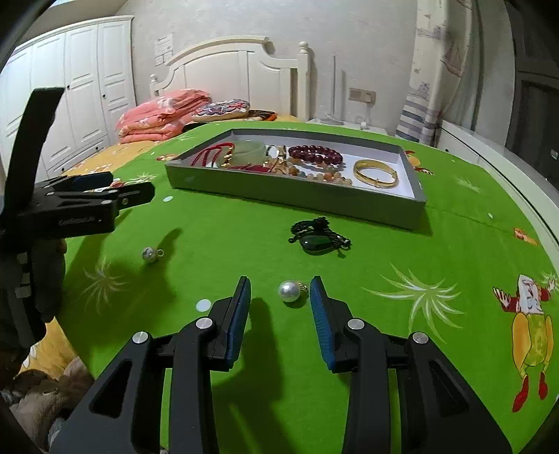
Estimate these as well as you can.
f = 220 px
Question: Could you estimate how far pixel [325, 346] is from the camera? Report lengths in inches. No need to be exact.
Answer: 3 inches

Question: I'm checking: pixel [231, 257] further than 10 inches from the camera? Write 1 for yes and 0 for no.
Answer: 0

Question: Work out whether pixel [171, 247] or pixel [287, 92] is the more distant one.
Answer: Pixel [287, 92]

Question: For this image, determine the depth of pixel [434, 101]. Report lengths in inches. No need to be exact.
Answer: 23 inches

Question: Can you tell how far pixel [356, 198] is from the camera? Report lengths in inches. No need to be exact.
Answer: 7 inches

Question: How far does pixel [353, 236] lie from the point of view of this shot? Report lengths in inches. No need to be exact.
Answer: 7 inches

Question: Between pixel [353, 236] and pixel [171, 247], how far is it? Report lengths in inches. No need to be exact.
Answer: 6 inches

